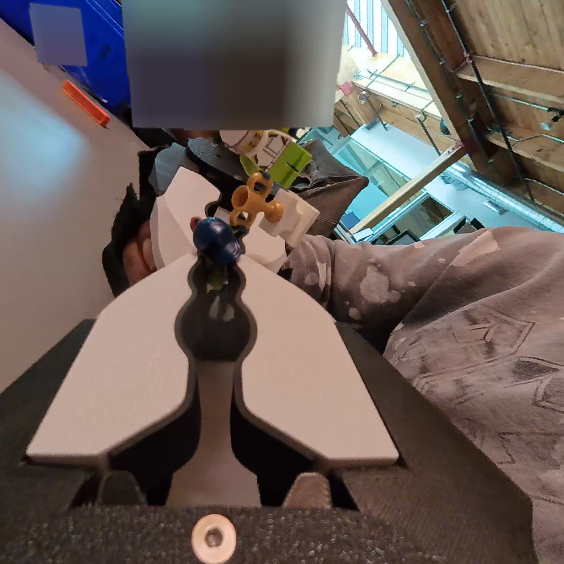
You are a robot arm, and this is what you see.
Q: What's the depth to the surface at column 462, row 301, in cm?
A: around 38.1 cm
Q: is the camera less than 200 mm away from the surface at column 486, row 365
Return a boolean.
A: false
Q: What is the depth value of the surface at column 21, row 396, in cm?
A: around 6.4 cm
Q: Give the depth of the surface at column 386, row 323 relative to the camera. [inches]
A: around 17.1 in
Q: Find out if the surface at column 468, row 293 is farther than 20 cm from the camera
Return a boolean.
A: true
